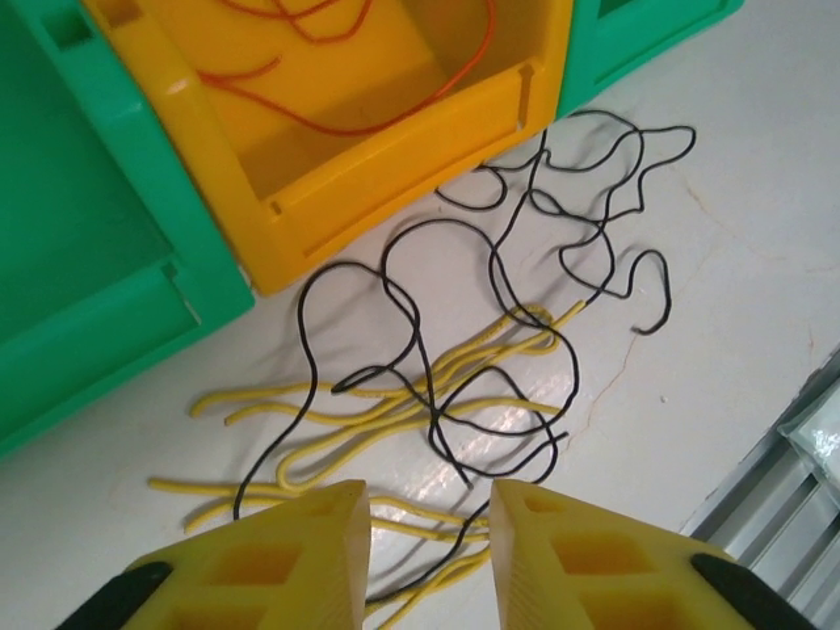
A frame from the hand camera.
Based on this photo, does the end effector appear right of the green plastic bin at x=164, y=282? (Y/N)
Y.

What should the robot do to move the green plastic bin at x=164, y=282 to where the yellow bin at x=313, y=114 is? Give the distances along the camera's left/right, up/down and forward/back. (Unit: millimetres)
25 mm to the right / 63 mm up / 56 mm forward.

